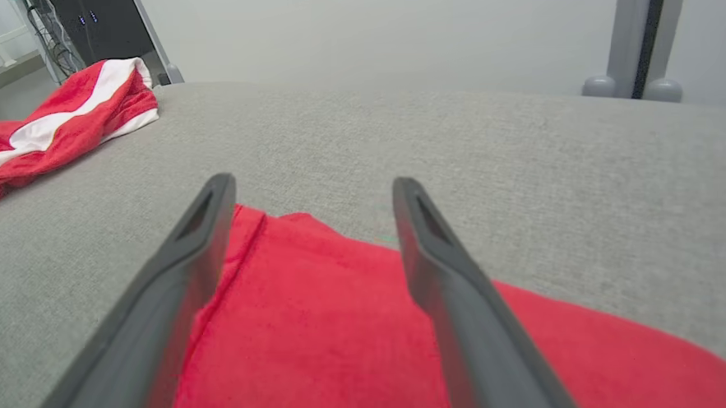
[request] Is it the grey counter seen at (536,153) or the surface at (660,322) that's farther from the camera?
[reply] the grey counter seen at (536,153)
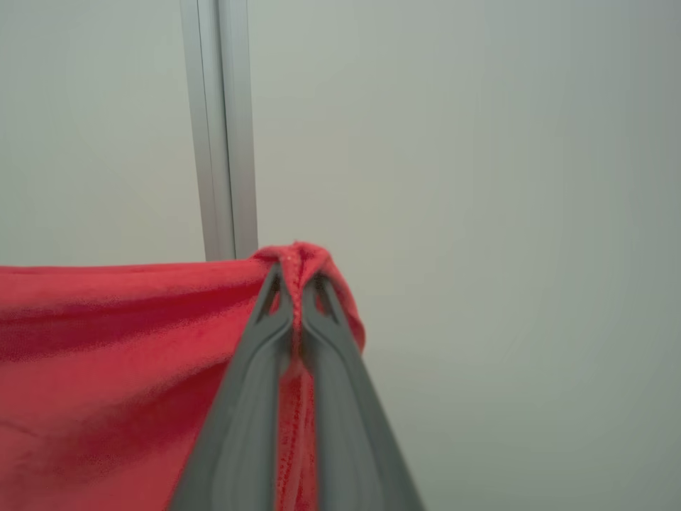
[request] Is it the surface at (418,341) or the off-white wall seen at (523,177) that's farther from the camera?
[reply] the surface at (418,341)
